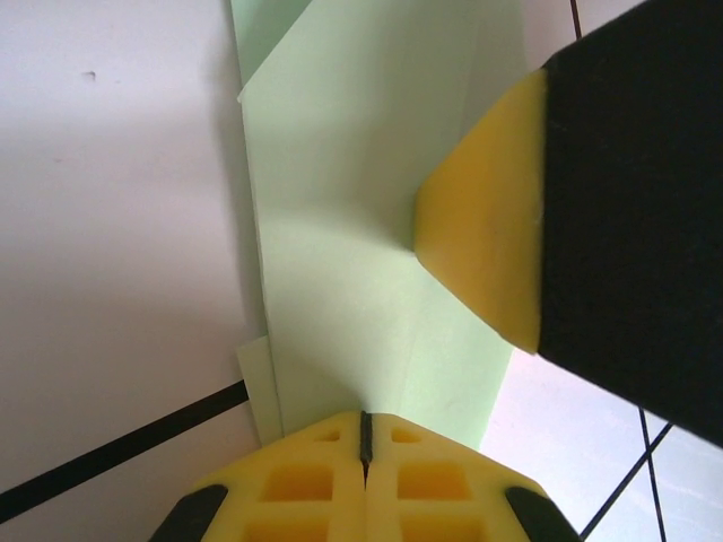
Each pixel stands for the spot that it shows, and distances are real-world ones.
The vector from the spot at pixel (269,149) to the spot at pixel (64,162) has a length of 1.3 inches.
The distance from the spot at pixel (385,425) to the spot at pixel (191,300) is 1.7 inches.
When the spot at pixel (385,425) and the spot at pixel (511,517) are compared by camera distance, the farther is the spot at pixel (385,425).
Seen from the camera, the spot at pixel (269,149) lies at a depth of 3.3 inches.
